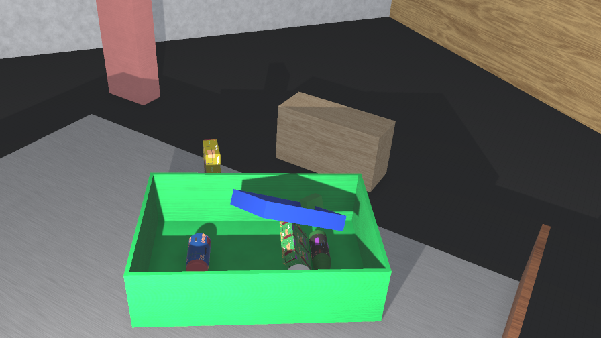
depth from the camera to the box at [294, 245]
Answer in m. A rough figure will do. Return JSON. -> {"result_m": 1.4}
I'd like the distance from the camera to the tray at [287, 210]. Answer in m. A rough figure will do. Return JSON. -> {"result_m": 1.3}
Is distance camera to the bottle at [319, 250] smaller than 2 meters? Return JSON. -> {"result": true}
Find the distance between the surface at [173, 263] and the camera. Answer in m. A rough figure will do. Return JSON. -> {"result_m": 1.5}
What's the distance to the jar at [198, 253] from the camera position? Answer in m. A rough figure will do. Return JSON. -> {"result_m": 1.4}
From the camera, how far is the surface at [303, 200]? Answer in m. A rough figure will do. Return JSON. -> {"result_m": 1.5}
